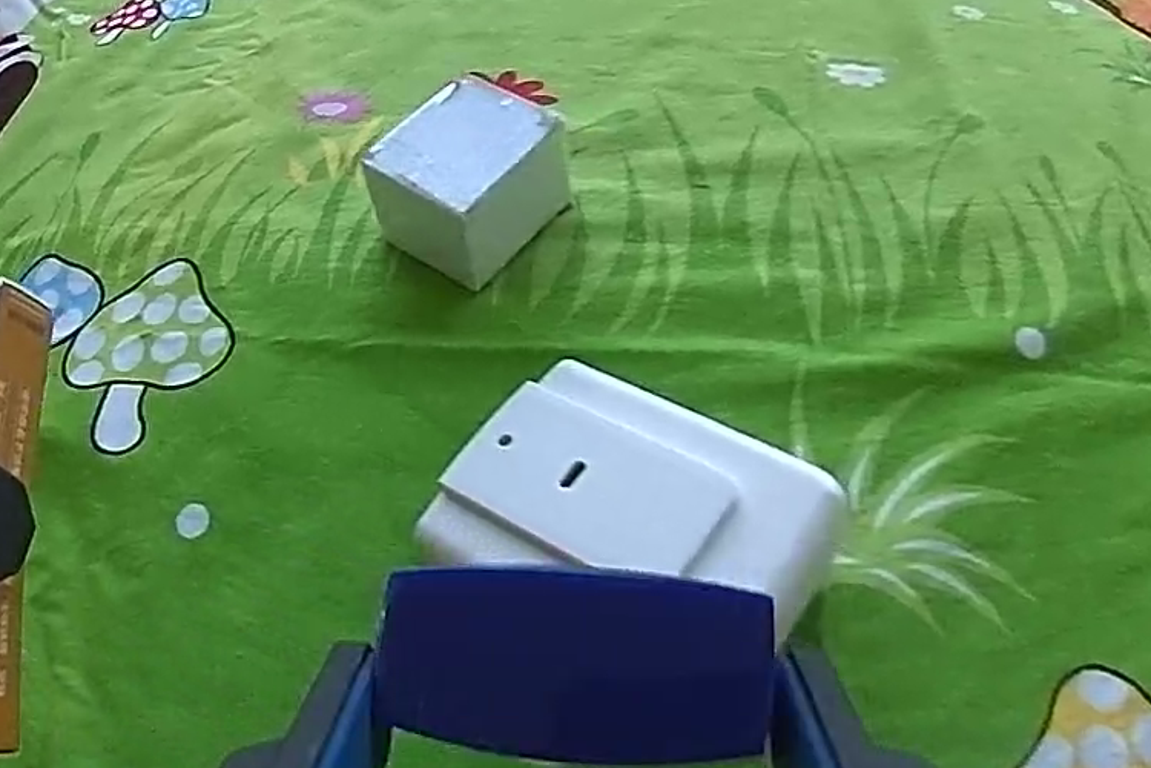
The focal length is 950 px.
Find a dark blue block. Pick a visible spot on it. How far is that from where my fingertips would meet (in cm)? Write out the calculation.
Where the fingertips would meet: at (590, 677), depth ≈ 12.9 cm
Dark blue block: at (577, 670), depth ≈ 10.6 cm
Forward = object depth - fingertip depth = 10.6 - 12.9 = -2.3 cm
Right of the fingertips ≈ -0.2 cm
Down from the fingertips ≈ -0.7 cm
Distance = √(forward² + right² + down²) = √((-2.3)² + (-0.2)² + (-0.7)²) = 2.4 cm
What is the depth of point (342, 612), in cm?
21.5
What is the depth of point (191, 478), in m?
0.234
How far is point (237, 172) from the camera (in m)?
0.295
